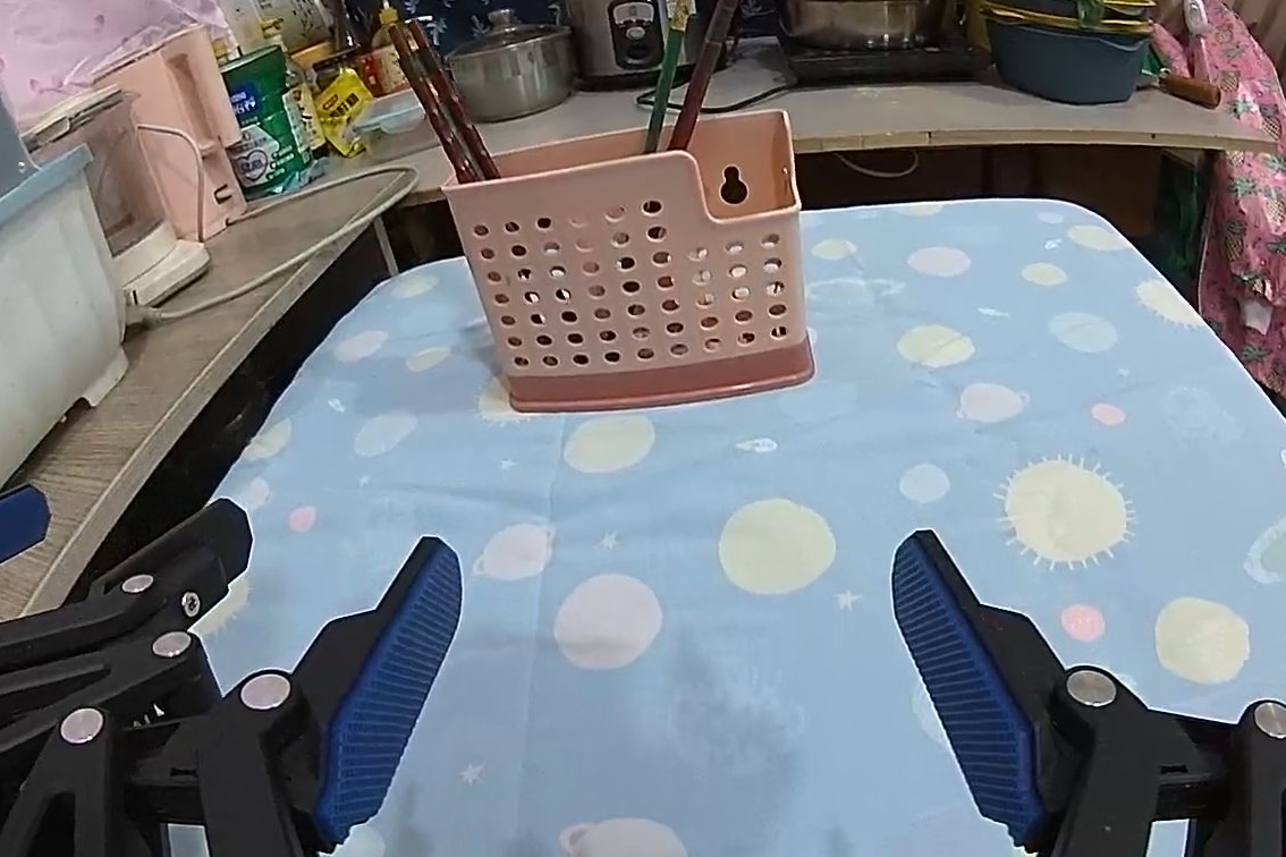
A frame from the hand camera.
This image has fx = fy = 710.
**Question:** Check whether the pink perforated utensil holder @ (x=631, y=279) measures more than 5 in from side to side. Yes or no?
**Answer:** yes

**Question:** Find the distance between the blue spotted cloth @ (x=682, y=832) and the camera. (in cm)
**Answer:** approx. 20.6 cm

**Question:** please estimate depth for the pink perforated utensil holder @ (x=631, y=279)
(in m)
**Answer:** approx. 0.370 m

